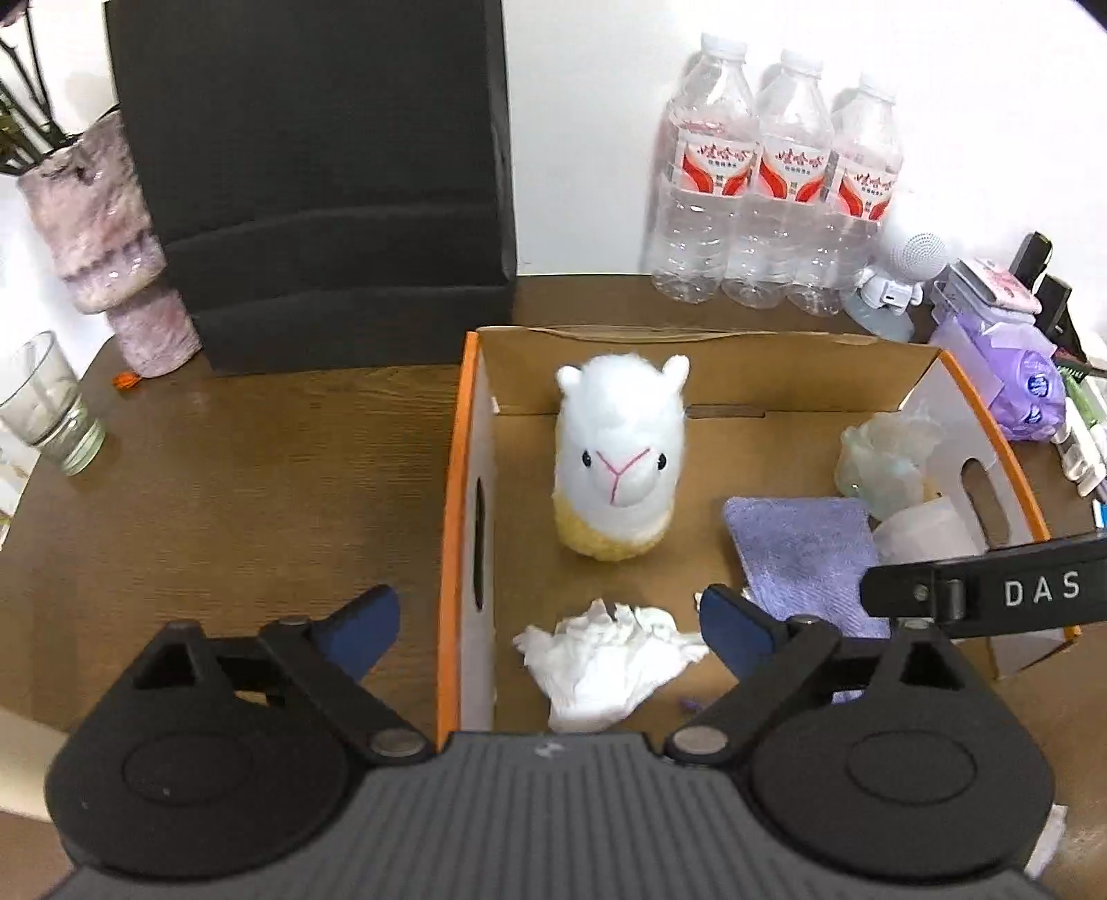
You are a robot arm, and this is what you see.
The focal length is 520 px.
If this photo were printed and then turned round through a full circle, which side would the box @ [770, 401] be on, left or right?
right
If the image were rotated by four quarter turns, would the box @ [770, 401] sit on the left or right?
right
